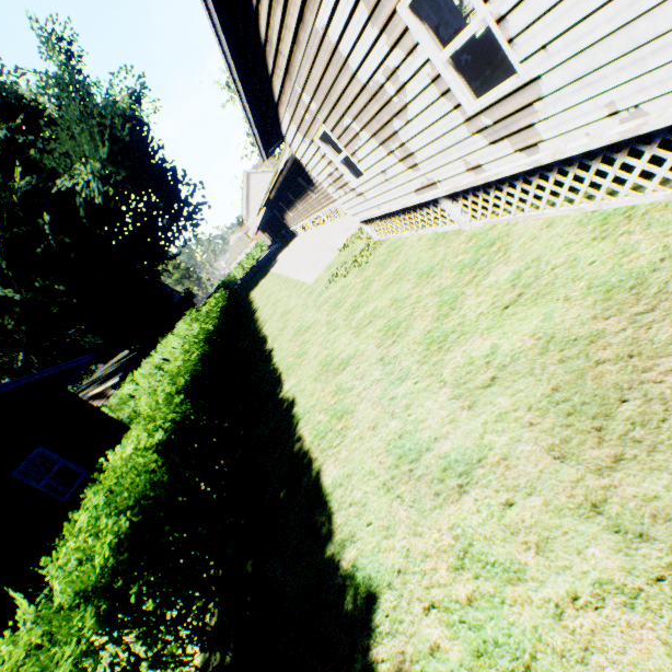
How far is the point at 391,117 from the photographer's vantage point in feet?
19.9

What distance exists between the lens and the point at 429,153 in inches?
241

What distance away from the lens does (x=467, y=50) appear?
37.5 feet

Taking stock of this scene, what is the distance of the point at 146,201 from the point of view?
3327 centimetres

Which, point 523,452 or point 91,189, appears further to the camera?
point 91,189

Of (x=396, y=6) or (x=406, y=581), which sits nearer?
(x=406, y=581)

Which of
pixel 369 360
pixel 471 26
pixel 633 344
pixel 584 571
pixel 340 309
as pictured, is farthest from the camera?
pixel 340 309

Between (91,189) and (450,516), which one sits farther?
(91,189)

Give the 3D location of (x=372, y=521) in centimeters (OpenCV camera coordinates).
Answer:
(42, 210, 400)

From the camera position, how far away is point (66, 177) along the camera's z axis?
24370mm

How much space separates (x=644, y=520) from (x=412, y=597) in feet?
6.28

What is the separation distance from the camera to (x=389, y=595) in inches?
129

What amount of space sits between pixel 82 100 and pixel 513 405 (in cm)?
4073

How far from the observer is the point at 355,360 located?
7.08 m

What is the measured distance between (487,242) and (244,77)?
6.95 metres

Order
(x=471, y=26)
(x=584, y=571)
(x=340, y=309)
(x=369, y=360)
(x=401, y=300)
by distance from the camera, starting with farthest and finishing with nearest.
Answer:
(x=340, y=309) > (x=401, y=300) > (x=369, y=360) > (x=471, y=26) > (x=584, y=571)

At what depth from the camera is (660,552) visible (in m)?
2.15

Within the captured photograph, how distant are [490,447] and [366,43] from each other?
18.9ft

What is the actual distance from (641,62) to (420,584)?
4.99 m

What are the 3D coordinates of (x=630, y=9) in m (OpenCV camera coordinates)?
(2.40, -2.66, 2.78)

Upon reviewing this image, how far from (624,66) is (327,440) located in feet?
18.7

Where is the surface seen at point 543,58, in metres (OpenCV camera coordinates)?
(2.15, -2.87, 3.55)

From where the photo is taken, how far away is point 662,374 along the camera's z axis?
2.78 metres
